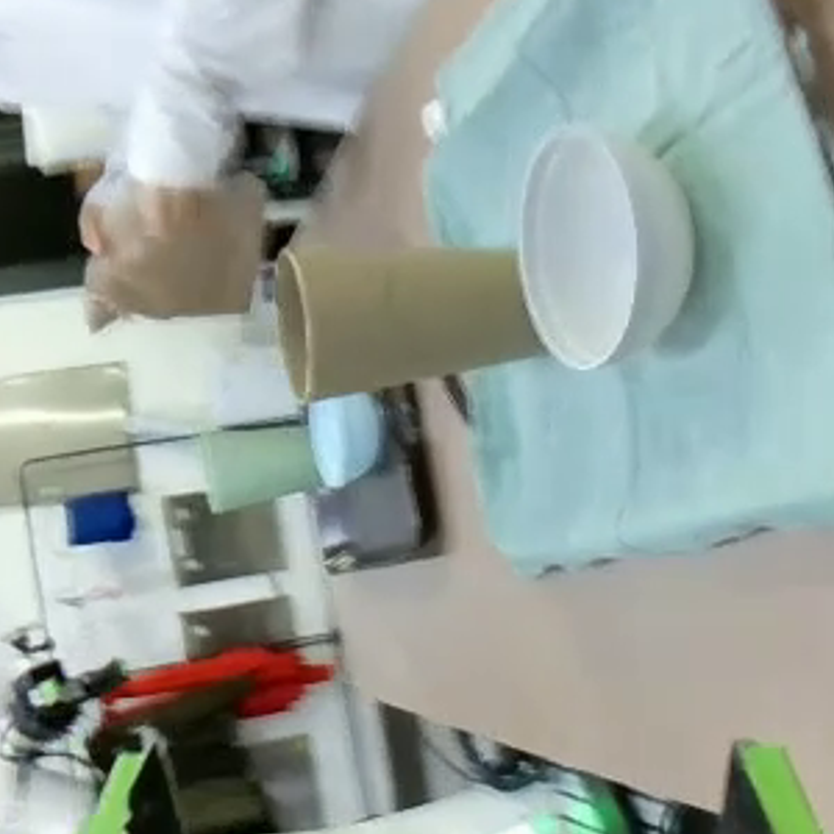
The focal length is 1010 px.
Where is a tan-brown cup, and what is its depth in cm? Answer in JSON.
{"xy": [371, 321], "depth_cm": 52.9}
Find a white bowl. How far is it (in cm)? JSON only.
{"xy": [579, 271], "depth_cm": 50.3}
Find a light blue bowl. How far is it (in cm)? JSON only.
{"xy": [346, 429], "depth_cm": 94.4}
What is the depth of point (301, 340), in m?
0.59
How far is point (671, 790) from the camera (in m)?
0.56
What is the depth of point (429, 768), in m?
4.34
